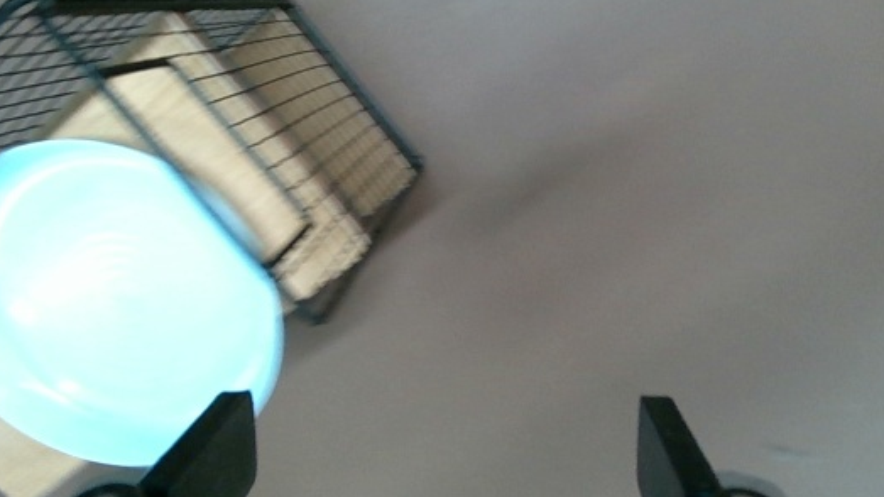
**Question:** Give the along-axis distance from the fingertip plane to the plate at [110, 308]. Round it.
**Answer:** 0.17 m in the pointing direction.

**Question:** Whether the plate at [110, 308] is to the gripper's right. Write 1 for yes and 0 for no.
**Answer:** 0

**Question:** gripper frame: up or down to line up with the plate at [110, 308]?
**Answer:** It's down in the gripper's frame.

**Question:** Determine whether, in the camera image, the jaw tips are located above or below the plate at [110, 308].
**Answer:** The jaw tips appear below the plate at [110, 308] in the camera image.

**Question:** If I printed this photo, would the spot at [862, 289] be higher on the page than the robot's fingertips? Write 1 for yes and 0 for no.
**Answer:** 1.

